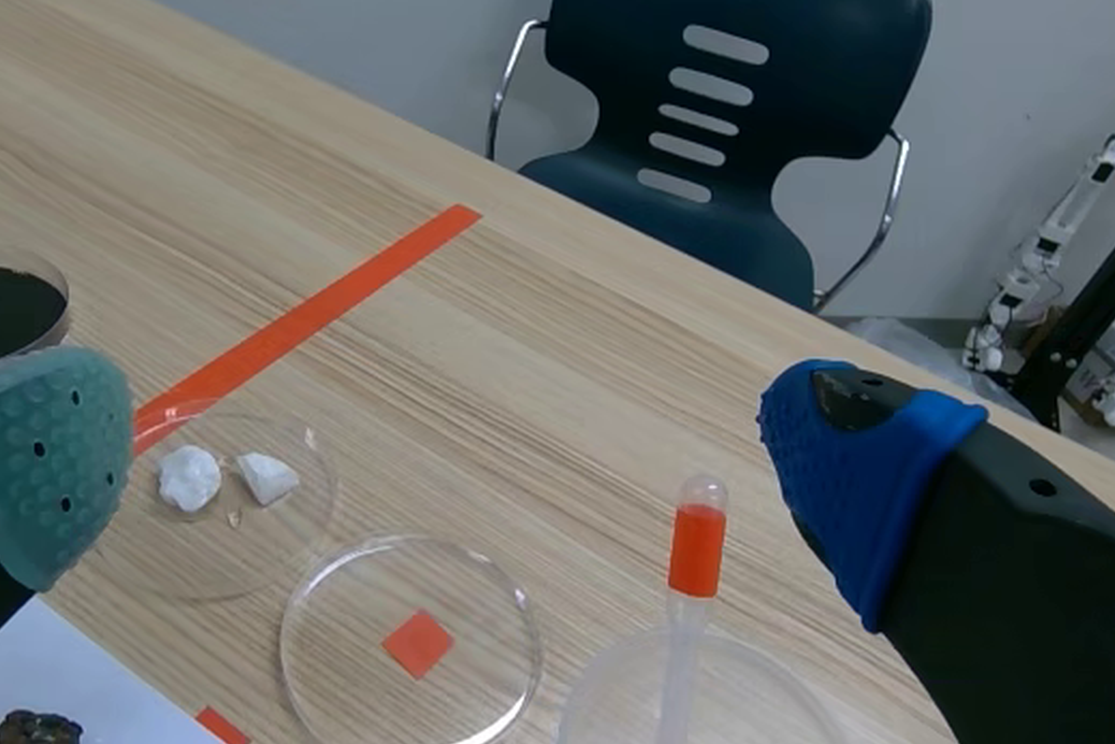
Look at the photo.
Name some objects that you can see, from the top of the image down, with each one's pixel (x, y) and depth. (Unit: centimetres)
1. white stone: [190, 476]; 31.9 cm
2. white stone: [267, 478]; 33.3 cm
3. clear petri dish: [235, 547]; 31.6 cm

